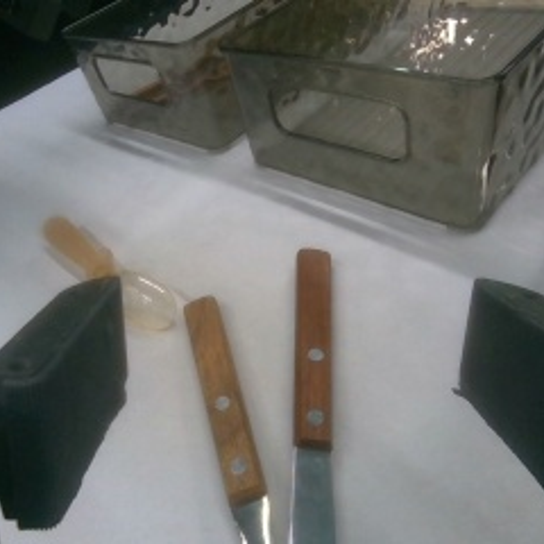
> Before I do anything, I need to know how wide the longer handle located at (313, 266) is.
around 0.014 m
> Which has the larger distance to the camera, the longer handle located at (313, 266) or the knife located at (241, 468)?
the longer handle
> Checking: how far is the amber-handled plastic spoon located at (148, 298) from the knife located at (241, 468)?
around 0.114 m
